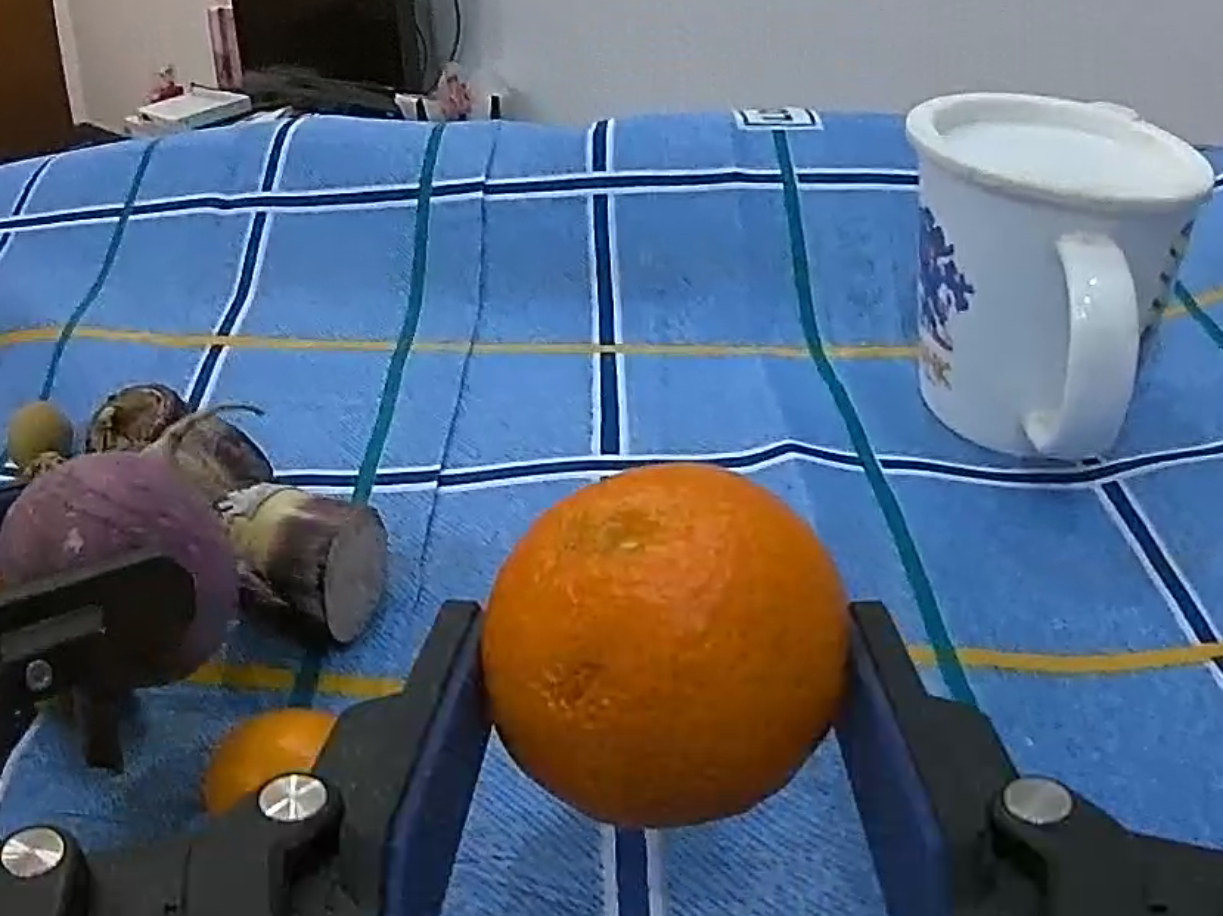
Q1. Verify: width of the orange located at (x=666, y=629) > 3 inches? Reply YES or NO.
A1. NO.

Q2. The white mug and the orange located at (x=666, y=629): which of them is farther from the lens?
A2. white mug

